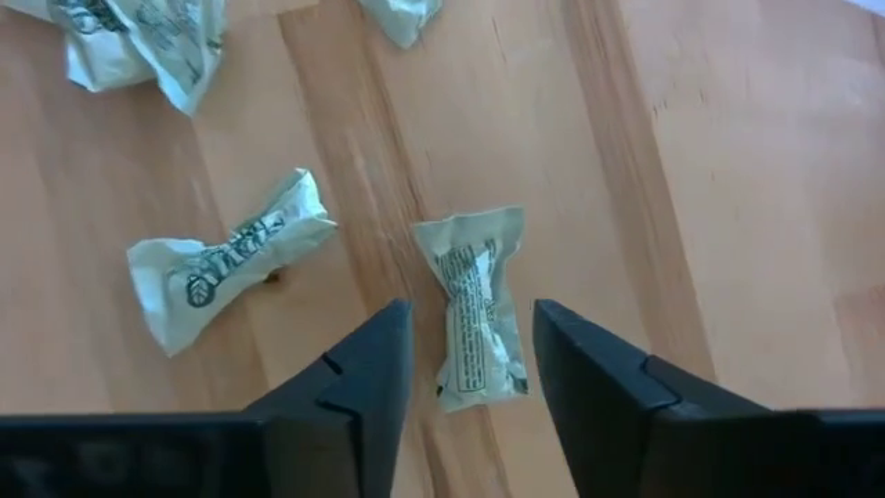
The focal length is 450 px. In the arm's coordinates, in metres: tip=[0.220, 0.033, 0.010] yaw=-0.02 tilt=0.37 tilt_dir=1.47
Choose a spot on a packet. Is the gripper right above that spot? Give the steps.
Packet: at (468, 242)
Spot straight below the gripper: (477, 315)
Gap right in the picture ≈ -0.002 m
Gap up in the picture ≈ 0.019 m
Picture right, in the arm's axes = (cos(yaw), sin(yaw)) = (cos(-0.02), sin(-0.02)) = (1.000, -0.020)
Picture up, in the arm's axes = (-sin(yaw), cos(yaw)) = (0.020, 1.000)
Move = gap right · picture right + gap up · picture up = -0.002 · (1.000, -0.020) + 0.019 · (0.020, 1.000) = (-0.002, 0.019) m
New position = tip + move = (0.220, 0.033) + (-0.002, 0.019) = (0.218, 0.052) m
Length of the move = √((-0.002)² + 0.019²) = 0.019 m
Lined up (within 0.02 m)? 0.019 < 0.02, so yes
